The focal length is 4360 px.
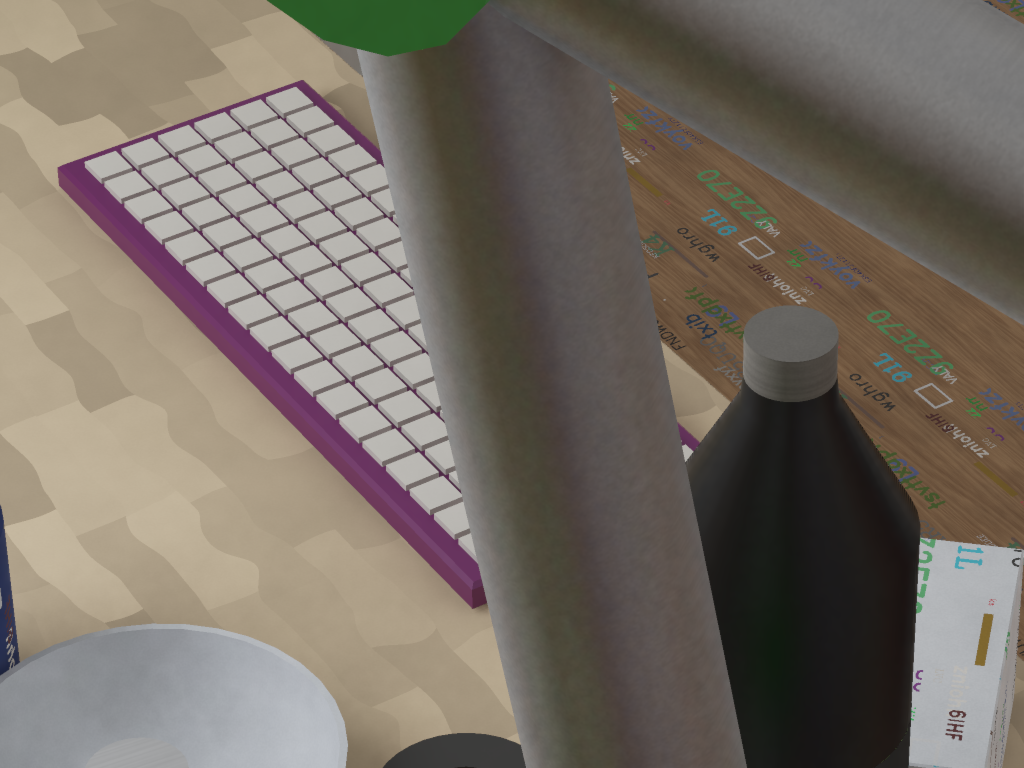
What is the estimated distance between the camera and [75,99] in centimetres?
205.6

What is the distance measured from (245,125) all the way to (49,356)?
17.3cm

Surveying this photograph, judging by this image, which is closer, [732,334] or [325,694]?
[325,694]

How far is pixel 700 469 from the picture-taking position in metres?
1.408

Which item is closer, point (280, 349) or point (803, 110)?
point (803, 110)

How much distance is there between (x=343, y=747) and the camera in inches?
64.09

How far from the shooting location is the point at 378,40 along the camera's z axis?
1101 mm

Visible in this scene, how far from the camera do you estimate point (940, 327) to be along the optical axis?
3.299 metres

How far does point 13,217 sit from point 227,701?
0.374 m

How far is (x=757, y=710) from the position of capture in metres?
1.421

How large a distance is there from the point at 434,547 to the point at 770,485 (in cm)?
39.8

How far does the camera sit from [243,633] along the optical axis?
1.748 m

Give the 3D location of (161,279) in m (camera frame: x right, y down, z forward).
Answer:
(-0.155, -0.046, 1.926)

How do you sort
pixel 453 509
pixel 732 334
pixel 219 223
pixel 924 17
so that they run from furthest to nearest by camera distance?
1. pixel 732 334
2. pixel 219 223
3. pixel 453 509
4. pixel 924 17

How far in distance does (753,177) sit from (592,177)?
2326mm

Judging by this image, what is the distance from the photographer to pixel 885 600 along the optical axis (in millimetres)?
1408

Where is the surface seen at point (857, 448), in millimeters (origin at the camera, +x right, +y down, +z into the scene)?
(111, 21, 1398)
